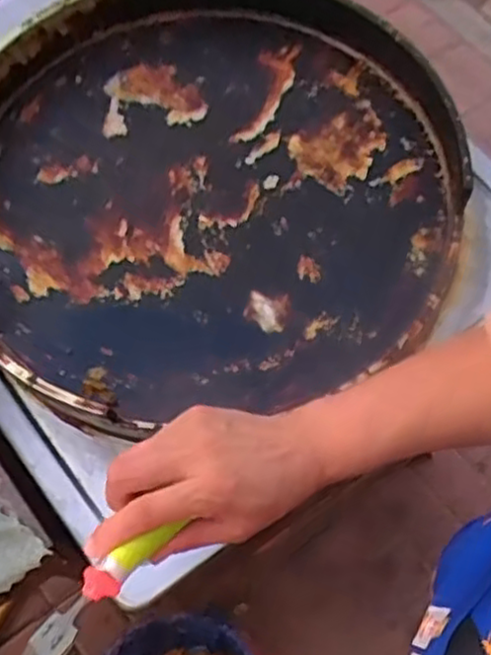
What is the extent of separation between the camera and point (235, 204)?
800 millimetres

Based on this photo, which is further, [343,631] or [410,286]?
[343,631]

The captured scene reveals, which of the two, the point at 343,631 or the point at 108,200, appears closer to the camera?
the point at 108,200

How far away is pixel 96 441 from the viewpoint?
735 mm

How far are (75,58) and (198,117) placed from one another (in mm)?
167

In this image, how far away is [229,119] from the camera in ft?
2.83

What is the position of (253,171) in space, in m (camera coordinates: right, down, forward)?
(0.012, -0.170, 0.821)

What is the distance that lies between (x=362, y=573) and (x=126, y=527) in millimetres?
1031

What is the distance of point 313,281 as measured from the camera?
750 millimetres

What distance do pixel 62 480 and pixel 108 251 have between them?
244mm

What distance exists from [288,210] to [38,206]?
26.9 cm

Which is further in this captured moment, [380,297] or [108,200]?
[108,200]

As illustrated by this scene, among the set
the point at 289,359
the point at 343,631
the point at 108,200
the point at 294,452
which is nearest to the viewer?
the point at 294,452

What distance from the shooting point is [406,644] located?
1242 millimetres

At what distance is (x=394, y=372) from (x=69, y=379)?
0.39 meters

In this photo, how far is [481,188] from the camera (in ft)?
2.79

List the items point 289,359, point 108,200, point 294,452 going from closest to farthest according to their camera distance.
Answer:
point 294,452, point 289,359, point 108,200

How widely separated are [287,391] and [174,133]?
0.34 m

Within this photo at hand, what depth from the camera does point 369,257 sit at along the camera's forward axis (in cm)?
76.0

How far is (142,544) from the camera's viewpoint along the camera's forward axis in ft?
1.31

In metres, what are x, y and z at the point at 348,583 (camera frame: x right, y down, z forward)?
(0.197, 0.493, 1.313)

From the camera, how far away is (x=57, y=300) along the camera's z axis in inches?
30.03

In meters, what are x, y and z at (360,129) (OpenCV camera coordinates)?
(0.135, -0.225, 0.844)
